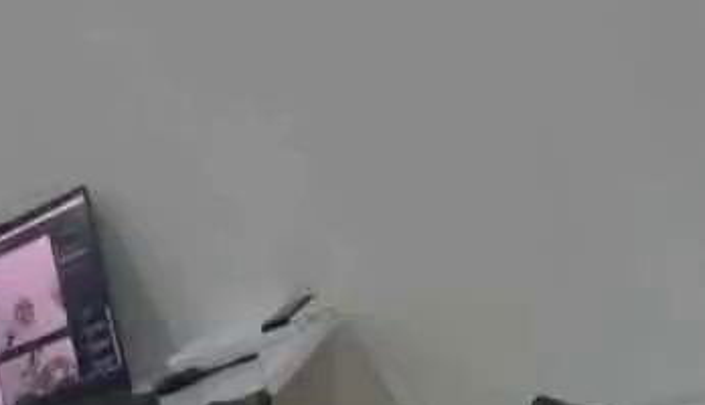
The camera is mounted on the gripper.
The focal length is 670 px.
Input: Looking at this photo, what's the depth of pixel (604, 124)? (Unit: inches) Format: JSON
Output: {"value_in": 23.9}
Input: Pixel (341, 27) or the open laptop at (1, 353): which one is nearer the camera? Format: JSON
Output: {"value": "pixel (341, 27)"}
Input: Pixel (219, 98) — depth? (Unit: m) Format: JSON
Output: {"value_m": 0.736}
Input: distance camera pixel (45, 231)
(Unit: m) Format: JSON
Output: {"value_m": 0.829}
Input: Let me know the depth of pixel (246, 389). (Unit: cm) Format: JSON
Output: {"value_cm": 56.2}
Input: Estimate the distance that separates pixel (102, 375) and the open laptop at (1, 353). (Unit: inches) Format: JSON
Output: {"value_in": 6.5}
